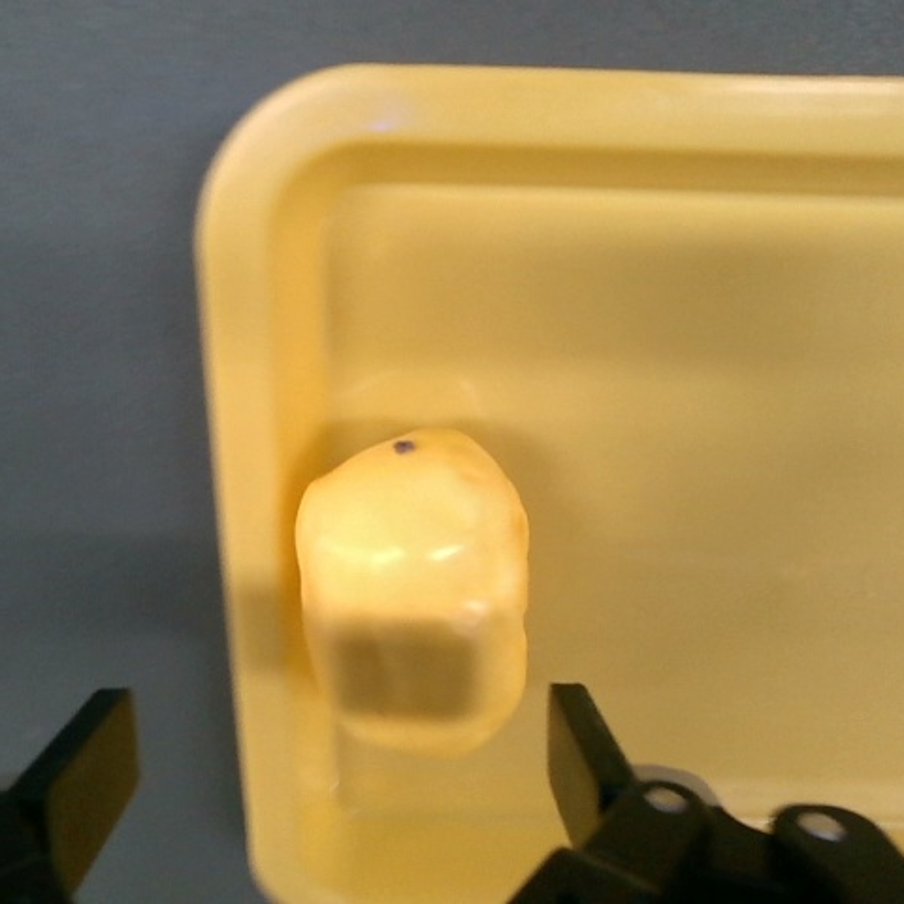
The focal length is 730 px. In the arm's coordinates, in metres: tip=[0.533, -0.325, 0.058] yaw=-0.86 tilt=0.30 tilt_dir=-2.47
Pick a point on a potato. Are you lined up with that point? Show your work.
Potato: at (413, 584)
Spot straight below the gripper: (347, 703)
Gap right in the picture ≈ 0.017 m
Gap up in the picture ≈ 0.037 m
Picture right, in the arm's axes = (cos(yaw), sin(yaw)) = (cos(-0.86), sin(-0.86)) = (0.652, -0.758)
Picture up, in the arm's axes = (-sin(yaw), cos(yaw)) = (0.758, 0.652)
Move = gap right · picture right + gap up · picture up = 0.017 · (0.652, -0.758) + 0.037 · (0.758, 0.652) = (0.039, 0.011) m
Goal = tip + move = (0.533, -0.325) + (0.039, 0.011) = (0.572, -0.314) m
Distance to move = √(0.039² + 0.011²) = 0.041 m
Lined up (within 0.02 m)? 0.041 ≥ 0.02, so no
